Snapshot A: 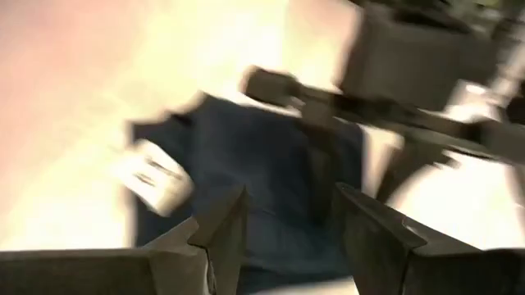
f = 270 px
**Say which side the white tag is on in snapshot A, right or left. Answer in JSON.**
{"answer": "left"}

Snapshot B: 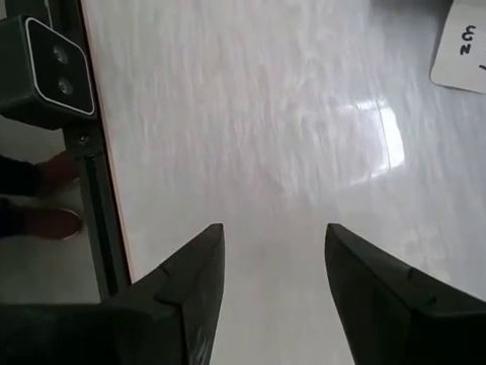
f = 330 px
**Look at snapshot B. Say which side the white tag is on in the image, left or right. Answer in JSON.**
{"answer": "right"}

